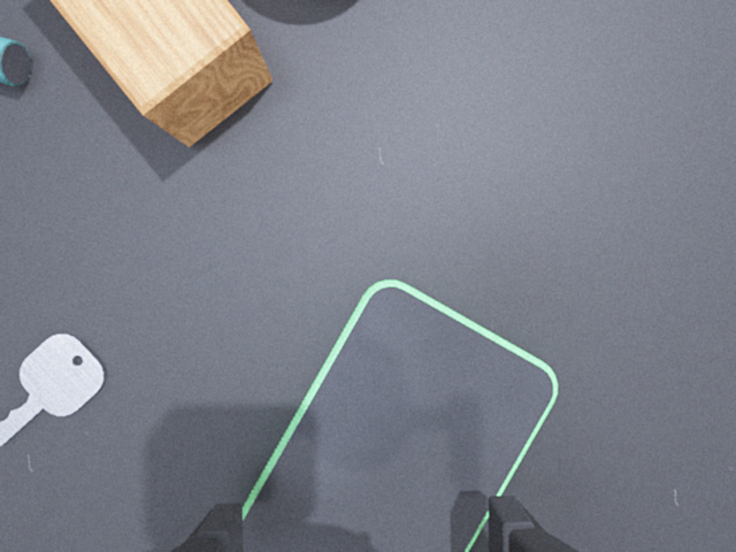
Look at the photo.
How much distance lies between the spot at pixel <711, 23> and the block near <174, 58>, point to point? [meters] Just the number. 0.185
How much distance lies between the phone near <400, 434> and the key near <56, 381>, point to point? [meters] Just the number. 0.122
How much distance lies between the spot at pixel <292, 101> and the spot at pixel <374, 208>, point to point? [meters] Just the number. 0.048
